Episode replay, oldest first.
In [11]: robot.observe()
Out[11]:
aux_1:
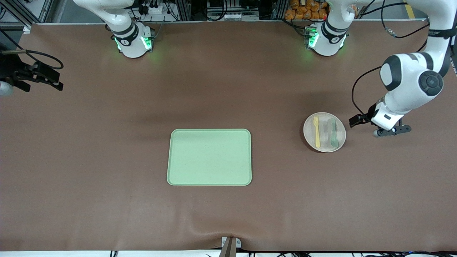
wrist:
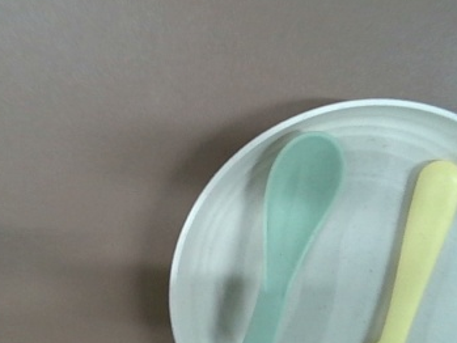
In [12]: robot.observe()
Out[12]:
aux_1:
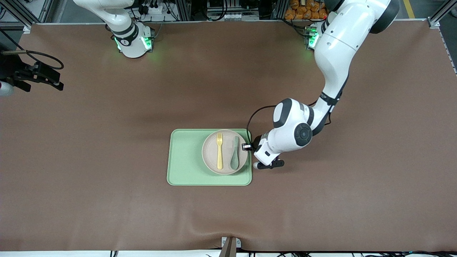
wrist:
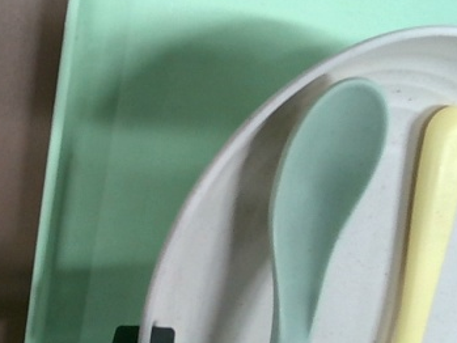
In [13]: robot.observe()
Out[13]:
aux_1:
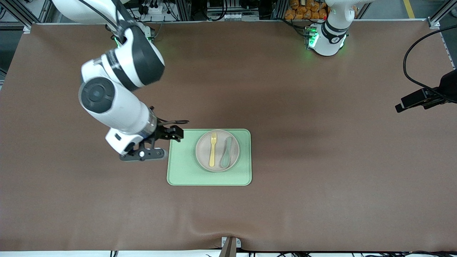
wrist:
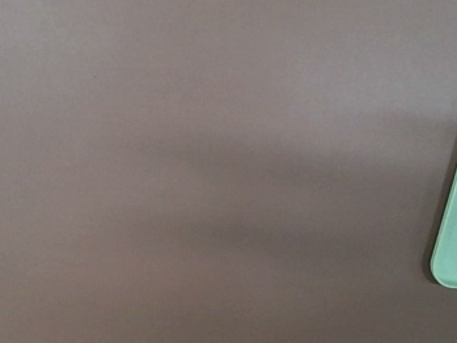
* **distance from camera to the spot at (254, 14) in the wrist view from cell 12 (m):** 0.198
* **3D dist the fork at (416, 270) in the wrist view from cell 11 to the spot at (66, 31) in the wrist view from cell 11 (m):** 0.226
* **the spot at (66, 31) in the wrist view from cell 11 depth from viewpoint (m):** 0.262
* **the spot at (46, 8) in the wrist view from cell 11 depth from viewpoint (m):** 0.259
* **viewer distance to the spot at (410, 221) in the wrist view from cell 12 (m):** 0.196
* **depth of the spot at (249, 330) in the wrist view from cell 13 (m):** 0.640
